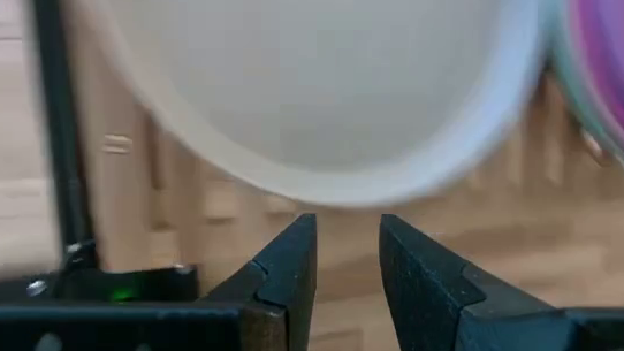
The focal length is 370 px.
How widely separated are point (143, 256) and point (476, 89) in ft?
0.580

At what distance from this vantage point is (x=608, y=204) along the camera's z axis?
0.448m

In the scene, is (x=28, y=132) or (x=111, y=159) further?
(x=28, y=132)

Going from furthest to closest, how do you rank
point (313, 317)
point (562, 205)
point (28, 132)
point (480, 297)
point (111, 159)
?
point (562, 205) → point (313, 317) → point (28, 132) → point (111, 159) → point (480, 297)

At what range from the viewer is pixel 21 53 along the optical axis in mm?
288

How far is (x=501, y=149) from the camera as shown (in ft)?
1.320

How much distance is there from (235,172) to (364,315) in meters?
0.294

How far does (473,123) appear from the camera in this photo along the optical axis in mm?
182

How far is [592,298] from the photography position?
0.461 meters

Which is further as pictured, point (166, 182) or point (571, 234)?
point (571, 234)

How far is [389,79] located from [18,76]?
0.949 feet

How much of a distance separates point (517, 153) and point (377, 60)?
30.3 cm

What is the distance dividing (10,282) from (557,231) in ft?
1.776

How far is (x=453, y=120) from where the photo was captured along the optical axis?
187 mm

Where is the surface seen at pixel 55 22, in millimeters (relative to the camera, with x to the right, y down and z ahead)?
(-198, -118, 286)

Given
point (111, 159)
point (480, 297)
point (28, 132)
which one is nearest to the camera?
point (480, 297)

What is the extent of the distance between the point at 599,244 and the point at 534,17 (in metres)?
0.409

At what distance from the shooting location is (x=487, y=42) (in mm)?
182

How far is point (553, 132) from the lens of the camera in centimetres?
41.5

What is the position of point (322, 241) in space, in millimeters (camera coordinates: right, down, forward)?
(11, 64, 368)

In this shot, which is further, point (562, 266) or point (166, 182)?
point (562, 266)

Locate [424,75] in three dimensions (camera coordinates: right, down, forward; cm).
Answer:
(5.6, -5.0, 18.4)

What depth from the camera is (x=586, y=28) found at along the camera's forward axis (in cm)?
16.4
